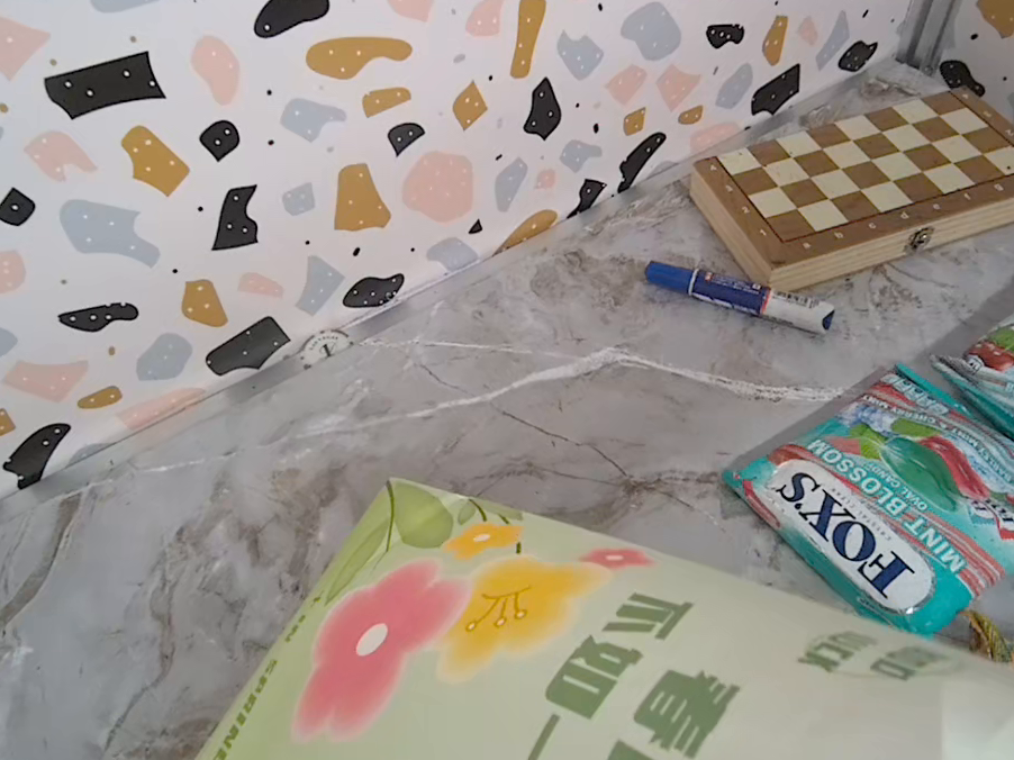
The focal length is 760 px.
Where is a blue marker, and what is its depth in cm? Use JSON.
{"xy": [725, 291], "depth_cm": 52.4}
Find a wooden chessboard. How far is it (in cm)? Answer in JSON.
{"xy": [868, 188], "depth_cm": 55.2}
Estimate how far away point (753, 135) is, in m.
0.67
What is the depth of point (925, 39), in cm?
70.7
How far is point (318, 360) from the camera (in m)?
0.56
